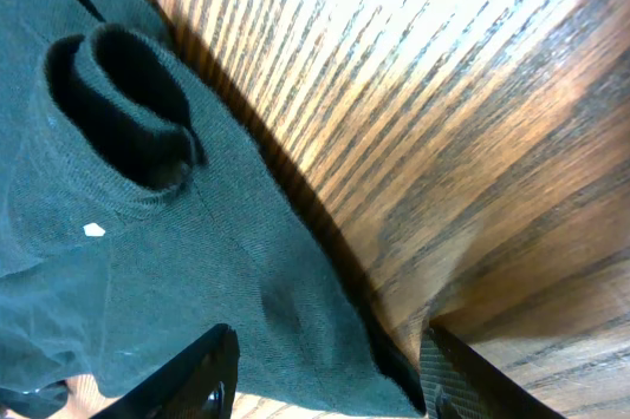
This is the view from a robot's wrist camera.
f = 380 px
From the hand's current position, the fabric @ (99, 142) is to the left.
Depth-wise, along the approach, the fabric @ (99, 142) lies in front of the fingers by 11 millimetres.
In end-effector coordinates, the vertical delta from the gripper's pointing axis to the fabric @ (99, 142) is 48 millimetres up.
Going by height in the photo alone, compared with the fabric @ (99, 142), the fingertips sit lower.
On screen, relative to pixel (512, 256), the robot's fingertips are lower.
